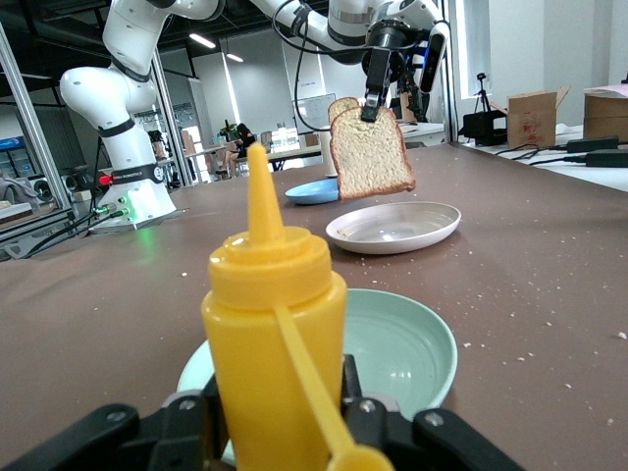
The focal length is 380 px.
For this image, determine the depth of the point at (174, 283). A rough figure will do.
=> I'd say 55 cm.
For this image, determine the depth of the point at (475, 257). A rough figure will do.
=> I'd say 45 cm.
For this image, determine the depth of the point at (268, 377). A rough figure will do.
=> I'd say 10 cm.
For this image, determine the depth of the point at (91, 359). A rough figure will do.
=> I'd say 38 cm.
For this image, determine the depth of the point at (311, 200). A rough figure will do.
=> I'd say 88 cm.
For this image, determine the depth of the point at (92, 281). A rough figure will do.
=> I'd say 62 cm.
